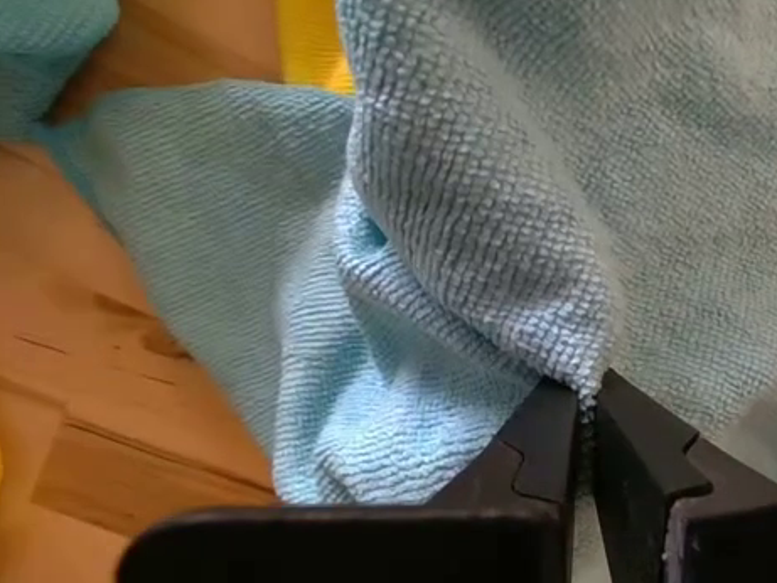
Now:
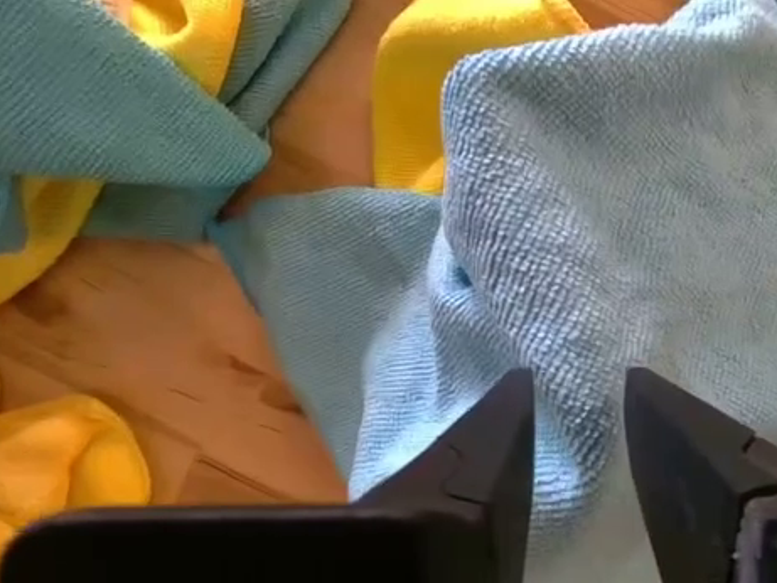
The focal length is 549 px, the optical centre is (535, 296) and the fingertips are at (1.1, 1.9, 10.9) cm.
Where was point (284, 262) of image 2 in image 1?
[151, 177]
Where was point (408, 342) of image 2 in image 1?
[331, 282]
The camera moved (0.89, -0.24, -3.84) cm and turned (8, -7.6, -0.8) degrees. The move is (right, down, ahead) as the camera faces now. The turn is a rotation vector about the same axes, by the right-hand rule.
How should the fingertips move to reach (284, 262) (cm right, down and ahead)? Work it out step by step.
Match in image 1: (151, 177)
Lens distortion: small, but there's too little parallax to triangulate reliably
Depth by eye ~ 23.5 cm
Right of the camera = (x - centre x) * depth / focal length = (284 - 535) * 23.5 / 549 = -10.7 cm
Down from the camera = (y - centre y) * depth / focal length = (262 - 296) * 23.5 / 549 = -1.5 cm
Offset = (right, down, depth) - fingertips = (-10.7, -1.5, 23.5) - (1.1, 1.9, 10.9) = (-11.8, -3.4, 12.6) cm
Between the fingers? no
